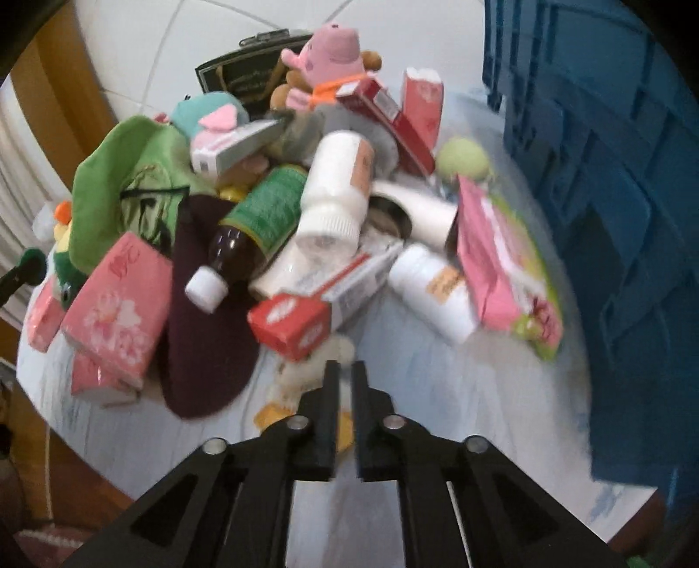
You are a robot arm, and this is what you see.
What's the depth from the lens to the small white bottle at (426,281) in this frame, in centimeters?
17.1 cm
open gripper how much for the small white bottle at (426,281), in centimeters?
4.0 cm
